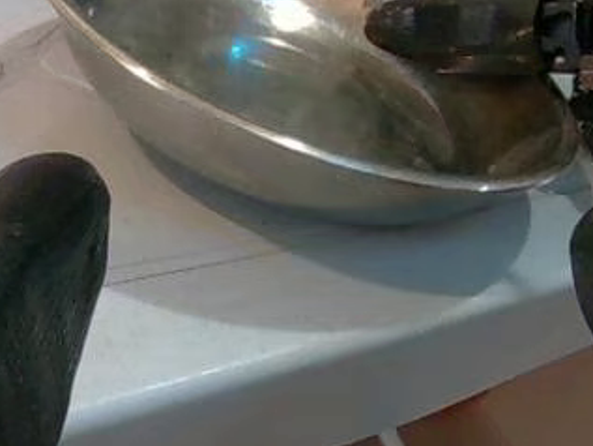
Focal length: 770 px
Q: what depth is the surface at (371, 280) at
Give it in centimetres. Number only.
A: 18.4
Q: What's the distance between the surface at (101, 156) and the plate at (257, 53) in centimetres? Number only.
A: 8.1
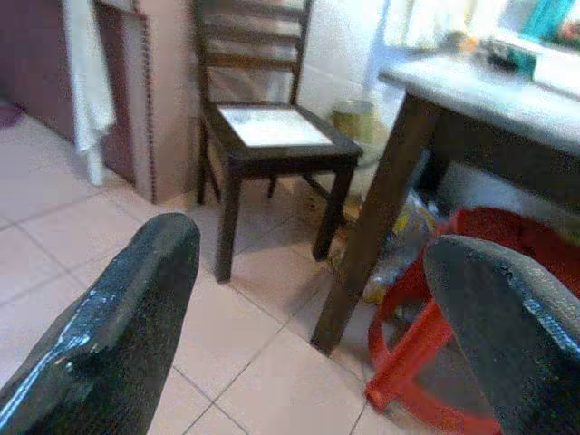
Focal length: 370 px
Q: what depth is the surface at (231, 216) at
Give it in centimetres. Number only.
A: 93.1
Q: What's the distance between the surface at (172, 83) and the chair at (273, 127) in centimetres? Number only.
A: 34.2
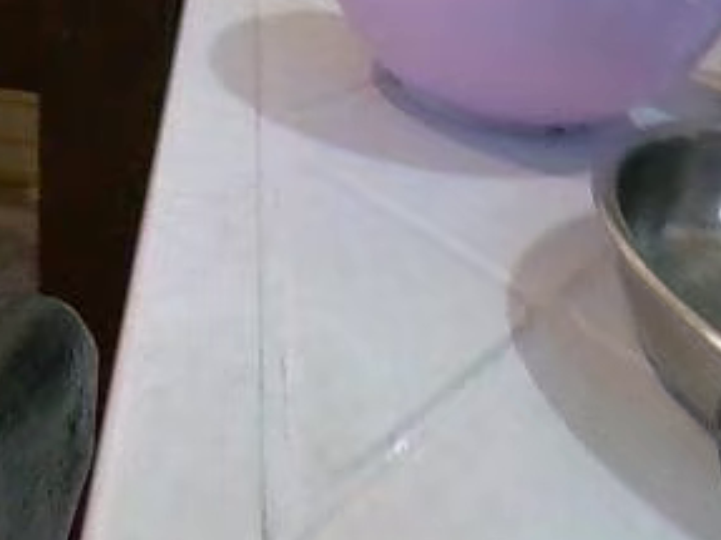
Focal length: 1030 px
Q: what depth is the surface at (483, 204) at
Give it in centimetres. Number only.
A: 28.5
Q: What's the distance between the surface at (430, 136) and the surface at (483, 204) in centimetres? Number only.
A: 4.4
